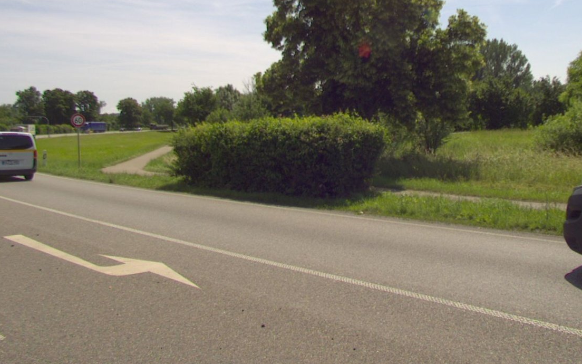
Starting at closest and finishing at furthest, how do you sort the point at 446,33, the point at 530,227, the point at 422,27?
the point at 530,227 → the point at 446,33 → the point at 422,27

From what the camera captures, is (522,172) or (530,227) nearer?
(530,227)

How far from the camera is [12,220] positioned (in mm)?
10577

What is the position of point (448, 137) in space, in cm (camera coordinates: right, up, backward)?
(886, 239, -2860)

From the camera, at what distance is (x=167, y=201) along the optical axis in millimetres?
13604

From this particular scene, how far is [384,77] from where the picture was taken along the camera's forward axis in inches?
759

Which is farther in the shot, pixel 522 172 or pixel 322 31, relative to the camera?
pixel 322 31

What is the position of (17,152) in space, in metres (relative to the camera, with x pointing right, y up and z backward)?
(-9.71, 1.07, -19.98)

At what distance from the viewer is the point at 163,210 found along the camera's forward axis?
1170 centimetres

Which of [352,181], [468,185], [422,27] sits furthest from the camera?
[422,27]

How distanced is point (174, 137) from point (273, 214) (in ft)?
25.0

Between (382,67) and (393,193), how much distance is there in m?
6.11

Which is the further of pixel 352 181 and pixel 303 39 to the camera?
pixel 303 39

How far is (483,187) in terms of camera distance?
14636 millimetres

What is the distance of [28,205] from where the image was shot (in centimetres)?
1322

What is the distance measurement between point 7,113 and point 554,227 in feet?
118

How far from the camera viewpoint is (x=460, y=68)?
18.1 metres

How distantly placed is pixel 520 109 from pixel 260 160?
118 ft

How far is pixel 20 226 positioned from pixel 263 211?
4407 mm

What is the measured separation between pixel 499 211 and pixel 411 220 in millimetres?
1640

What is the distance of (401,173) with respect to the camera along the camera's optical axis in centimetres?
1740

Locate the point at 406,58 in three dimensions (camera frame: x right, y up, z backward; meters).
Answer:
(4.38, 4.54, -19.27)

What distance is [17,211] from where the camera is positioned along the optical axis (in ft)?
39.7
